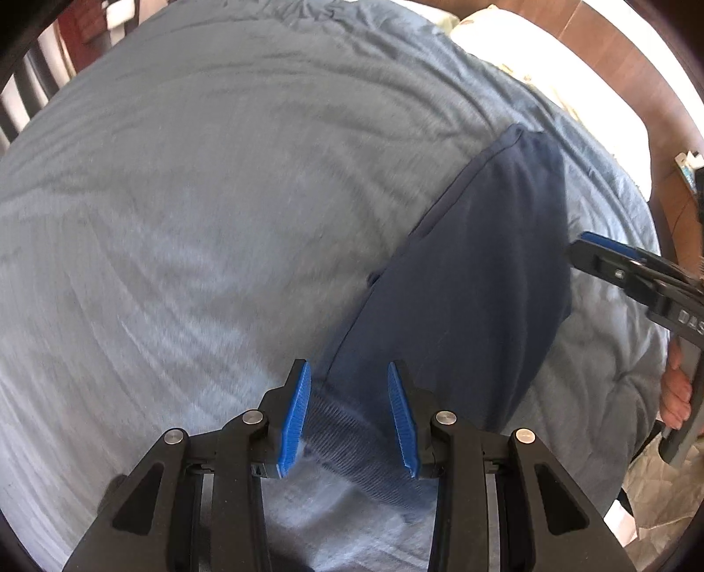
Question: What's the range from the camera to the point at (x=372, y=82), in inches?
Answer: 11.7 inches

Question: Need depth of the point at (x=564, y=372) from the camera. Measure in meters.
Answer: 0.201 meters

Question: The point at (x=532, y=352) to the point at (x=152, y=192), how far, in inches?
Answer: 15.2 inches

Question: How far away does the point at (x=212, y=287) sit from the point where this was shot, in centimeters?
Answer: 18.3 centimeters

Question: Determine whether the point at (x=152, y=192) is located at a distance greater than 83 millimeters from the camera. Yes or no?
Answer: yes

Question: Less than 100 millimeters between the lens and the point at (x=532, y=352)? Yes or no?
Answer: no

